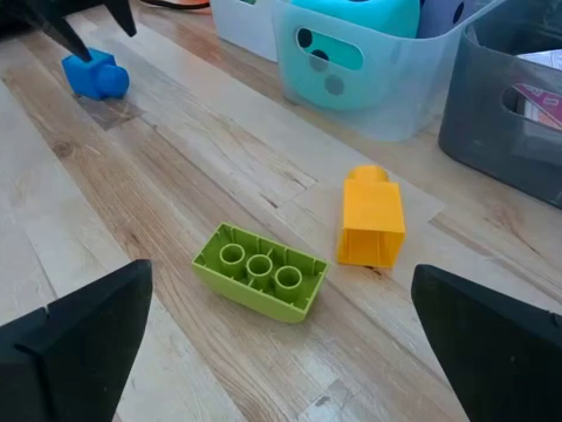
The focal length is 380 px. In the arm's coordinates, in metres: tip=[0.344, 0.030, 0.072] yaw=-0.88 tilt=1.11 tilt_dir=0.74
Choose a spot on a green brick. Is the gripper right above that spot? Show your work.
Green brick: at (260, 270)
Where the gripper would land: (291, 388)
Offset right in the image: about -0.013 m
Offset up in the image: about 0.053 m
Image right, in the arm's axes = (cos(yaw), sin(yaw)) = (cos(-0.88), sin(-0.88)) = (0.637, -0.771)
Image up, in the arm's axes = (-sin(yaw), cos(yaw)) = (0.771, 0.637)
Move = offset right * image right + offset up * image up = -0.013 * (0.637, -0.771) + 0.053 * (0.771, 0.637) = (0.033, 0.044) m
Target = tip + move = (0.344, 0.030) + (0.033, 0.044) = (0.377, 0.074) m
Length of the move = sqrt(0.033^2 + 0.044^2) = 0.055 m
Lined up (within 0.02 m)? 0.055 >= 0.02, so no
